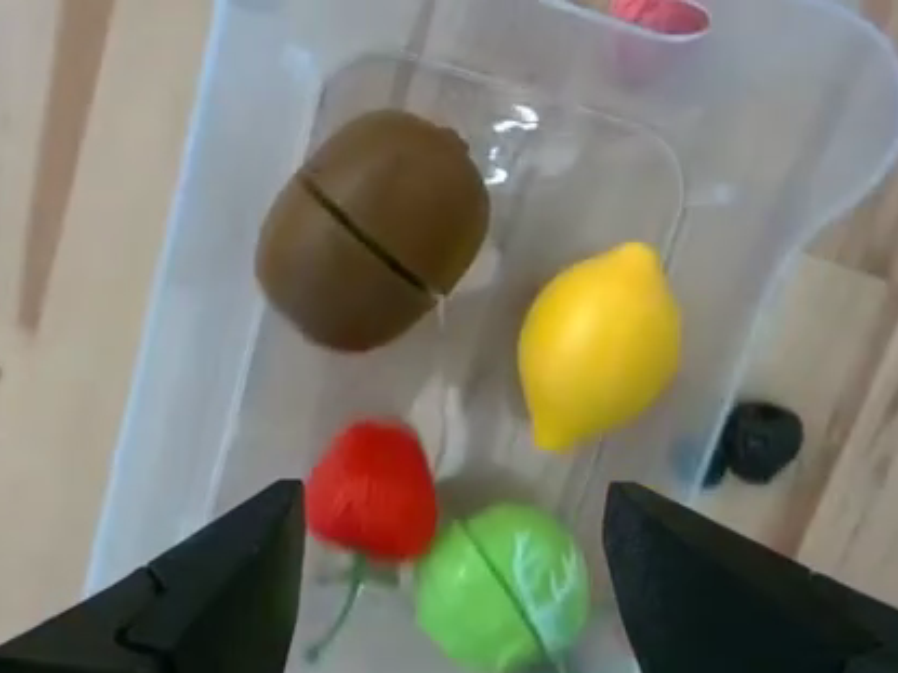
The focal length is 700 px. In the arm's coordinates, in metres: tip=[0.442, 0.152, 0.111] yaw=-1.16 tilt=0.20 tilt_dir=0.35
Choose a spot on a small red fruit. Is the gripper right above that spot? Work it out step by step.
Small red fruit: at (371, 487)
Spot straight below the gripper: (434, 401)
Offset right in the picture ~ -0.019 m
Offset up in the picture ~ -0.019 m
Picture right, in the arm's axes = (cos(yaw), sin(yaw)) = (cos(-1.16), sin(-1.16)) = (0.399, -0.917)
Picture up, in the arm's axes = (-sin(yaw), cos(yaw)) = (0.917, 0.399)
Move = offset right * picture right + offset up * picture up = -0.019 * (0.399, -0.917) + (-0.019) * (0.917, 0.399) = (-0.025, 0.010) m
Goal = tip + move = (0.442, 0.152) + (-0.025, 0.010) = (0.417, 0.162) m
Distance to move = sqrt((-0.025)**2 + 0.010**2) = 0.027 m
Lined up (within 0.02 m)? 0.027 >= 0.02, so no
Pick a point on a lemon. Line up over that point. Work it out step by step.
Lemon: at (596, 342)
Spot straight below the gripper: (434, 401)
Offset right in the picture ~ 0.040 m
Offset up in the picture ~ 0.022 m
Picture right, in the arm's axes = (cos(yaw), sin(yaw)) = (cos(-1.16), sin(-1.16)) = (0.399, -0.917)
Picture up, in the arm's axes = (-sin(yaw), cos(yaw)) = (0.917, 0.399)
Move = offset right * picture right + offset up * picture up = 0.040 * (0.399, -0.917) + 0.022 * (0.917, 0.399) = (0.036, -0.028) m
Goal = tip + move = (0.442, 0.152) + (0.036, -0.028) = (0.478, 0.124) m
Distance to move = sqrt(0.036**2 + (-0.028)**2) = 0.046 m
Lined up already (within 0.02 m)? 0.046 >= 0.02, so no
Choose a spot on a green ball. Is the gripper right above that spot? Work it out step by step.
Green ball: at (503, 585)
Spot straight below the gripper: (434, 401)
Offset right in the picture ~ 0.018 m
Offset up in the picture ~ -0.045 m
Picture right, in the arm's axes = (cos(yaw), sin(yaw)) = (cos(-1.16), sin(-1.16)) = (0.399, -0.917)
Picture up, in the arm's axes = (-sin(yaw), cos(yaw)) = (0.917, 0.399)
Move = offset right * picture right + offset up * picture up = 0.018 * (0.399, -0.917) + (-0.045) * (0.917, 0.399) = (-0.034, -0.034) m
Goal = tip + move = (0.442, 0.152) + (-0.034, -0.034) = (0.408, 0.118) m
Distance to move = sqrt((-0.034)**2 + (-0.034)**2) = 0.048 m
Lined up (within 0.02 m)? 0.048 >= 0.02, so no
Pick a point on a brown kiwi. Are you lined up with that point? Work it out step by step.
Brown kiwi: at (366, 228)
Spot straight below the gripper: (434, 401)
Offset right in the picture ~ -0.018 m
Offset up in the picture ~ 0.051 m
Picture right, in the arm's axes = (cos(yaw), sin(yaw)) = (cos(-1.16), sin(-1.16)) = (0.399, -0.917)
Picture up, in the arm's axes = (-sin(yaw), cos(yaw)) = (0.917, 0.399)
Move = offset right * picture right + offset up * picture up = -0.018 * (0.399, -0.917) + 0.051 * (0.917, 0.399) = (0.040, 0.037) m
Goal = tip + move = (0.442, 0.152) + (0.040, 0.037) = (0.482, 0.189) m
Distance to move = sqrt(0.040**2 + 0.037**2) = 0.054 m
Lined up (within 0.02 m)? 0.054 >= 0.02, so no
